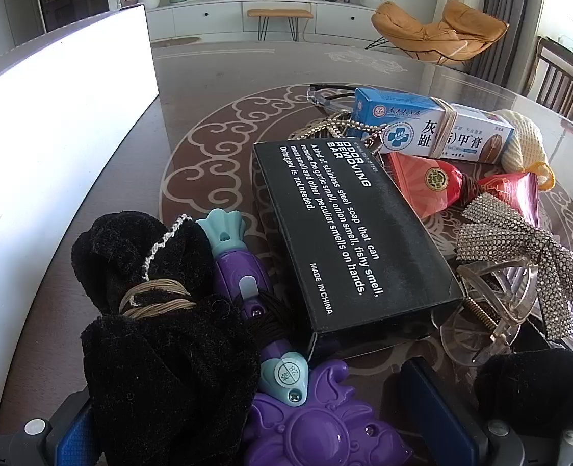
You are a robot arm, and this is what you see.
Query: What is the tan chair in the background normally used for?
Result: It is normally used for sitting on.
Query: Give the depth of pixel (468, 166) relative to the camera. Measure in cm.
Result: 21.8 centimeters.
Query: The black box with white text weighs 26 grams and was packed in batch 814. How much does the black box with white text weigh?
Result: The black box weighs 26 grams.
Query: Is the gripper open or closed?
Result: It is open.
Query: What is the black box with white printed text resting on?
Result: The black box is resting on the dark table.
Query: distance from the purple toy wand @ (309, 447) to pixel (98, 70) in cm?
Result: 23.7 centimeters.
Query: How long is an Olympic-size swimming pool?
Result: 50 metres
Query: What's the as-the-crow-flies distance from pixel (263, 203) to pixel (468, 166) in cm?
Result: 18.2 centimeters.
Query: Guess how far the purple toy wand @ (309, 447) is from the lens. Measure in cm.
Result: 7.4 centimeters.
